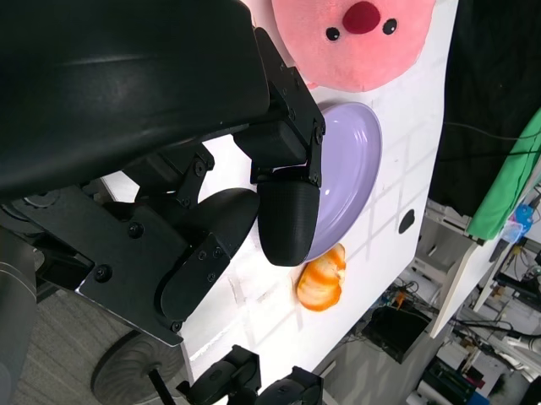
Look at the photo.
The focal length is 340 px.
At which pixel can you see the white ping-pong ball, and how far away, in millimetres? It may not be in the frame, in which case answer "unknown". unknown
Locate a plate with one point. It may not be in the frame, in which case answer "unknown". (347, 169)
